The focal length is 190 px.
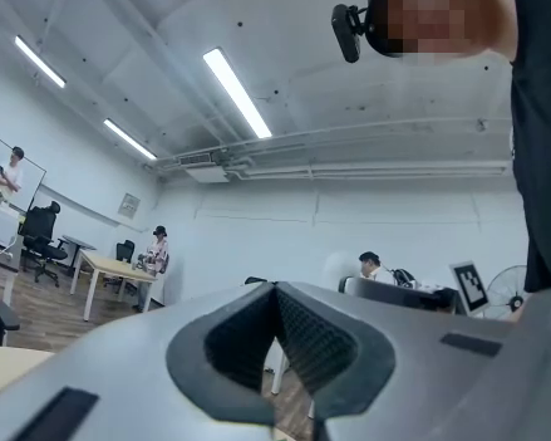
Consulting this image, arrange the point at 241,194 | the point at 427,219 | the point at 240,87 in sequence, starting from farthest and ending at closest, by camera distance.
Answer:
the point at 241,194 → the point at 427,219 → the point at 240,87

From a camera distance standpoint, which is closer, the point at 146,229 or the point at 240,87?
the point at 240,87

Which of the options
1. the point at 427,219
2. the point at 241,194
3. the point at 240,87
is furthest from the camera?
the point at 241,194

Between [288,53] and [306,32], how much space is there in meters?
0.386

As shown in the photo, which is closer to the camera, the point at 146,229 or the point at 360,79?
the point at 360,79

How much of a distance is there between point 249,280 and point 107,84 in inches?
175.16

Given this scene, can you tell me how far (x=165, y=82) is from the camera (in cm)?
231.2

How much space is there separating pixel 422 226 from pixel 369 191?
1.014 metres

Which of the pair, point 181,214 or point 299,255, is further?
point 181,214

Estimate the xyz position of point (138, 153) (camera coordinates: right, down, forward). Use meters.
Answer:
(-3.435, -1.554, 3.871)

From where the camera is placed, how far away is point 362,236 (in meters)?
2.834

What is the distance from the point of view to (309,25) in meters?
1.517

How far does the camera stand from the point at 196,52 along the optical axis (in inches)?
75.35

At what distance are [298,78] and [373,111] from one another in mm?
1365

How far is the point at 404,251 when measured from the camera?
8.319ft

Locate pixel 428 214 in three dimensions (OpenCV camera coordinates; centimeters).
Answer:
(239.8, -1.7, 252.4)

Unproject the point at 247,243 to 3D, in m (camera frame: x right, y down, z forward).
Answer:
(-0.501, 0.419, 3.450)

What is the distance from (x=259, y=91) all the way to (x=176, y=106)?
1611mm

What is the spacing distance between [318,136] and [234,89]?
188.7 cm

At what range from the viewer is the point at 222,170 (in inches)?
137.49

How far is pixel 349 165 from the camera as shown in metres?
2.558

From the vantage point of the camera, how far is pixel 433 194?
2558 mm

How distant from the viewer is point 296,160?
133.29 inches
